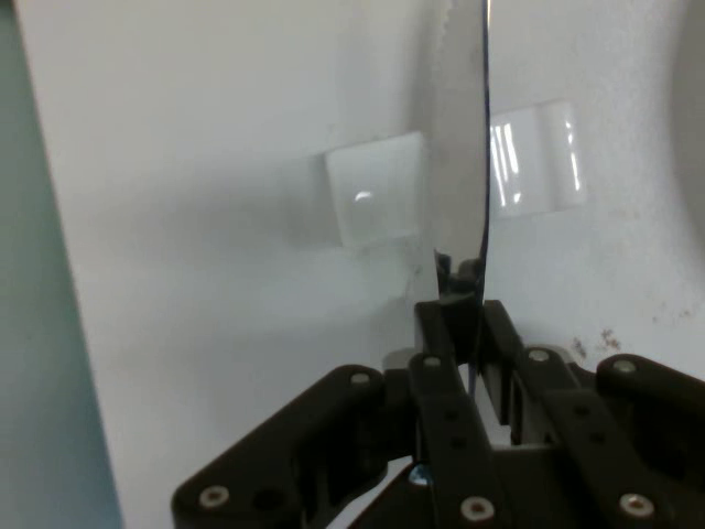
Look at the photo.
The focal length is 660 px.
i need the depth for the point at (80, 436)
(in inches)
14.1 inches
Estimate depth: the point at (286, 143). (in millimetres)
222 millimetres
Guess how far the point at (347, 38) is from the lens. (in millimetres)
213 millimetres
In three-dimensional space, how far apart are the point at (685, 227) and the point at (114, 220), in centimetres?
18.9 centimetres
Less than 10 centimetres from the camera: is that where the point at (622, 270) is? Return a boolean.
False
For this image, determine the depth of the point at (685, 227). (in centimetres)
20.1 centimetres
